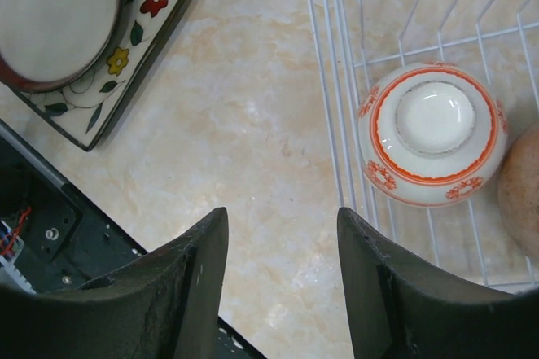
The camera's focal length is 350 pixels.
If the square leaf-patterned plate seen at column 122, row 62 were picked up and set down at the upside-down orange-white bowl seen at column 433, row 135, it would have traveled across the image to the right.
Pushing the upside-down orange-white bowl seen at column 433, row 135 to the square leaf-patterned plate seen at column 122, row 62 moves it, in depth from the camera, farther
Toward the square leaf-patterned plate seen at column 122, row 62, the upside-down orange-white bowl seen at column 433, row 135 must move in the image in this vertical direction: up.
